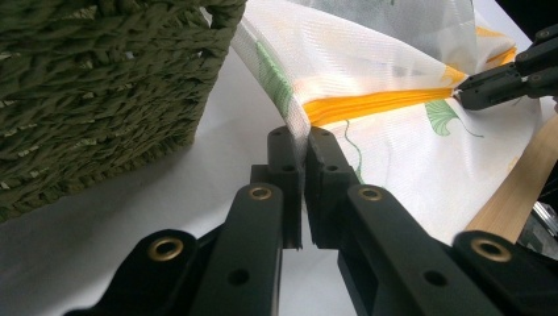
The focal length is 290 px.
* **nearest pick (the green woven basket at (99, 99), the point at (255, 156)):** The green woven basket at (99, 99)
